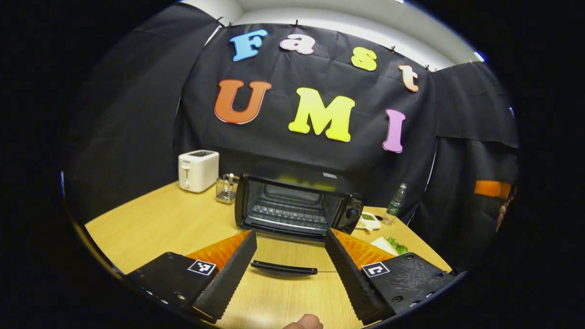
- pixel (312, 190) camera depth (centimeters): 35.7
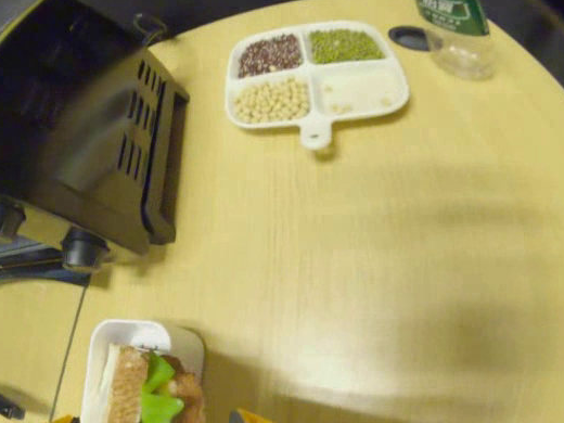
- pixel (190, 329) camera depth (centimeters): 23.4
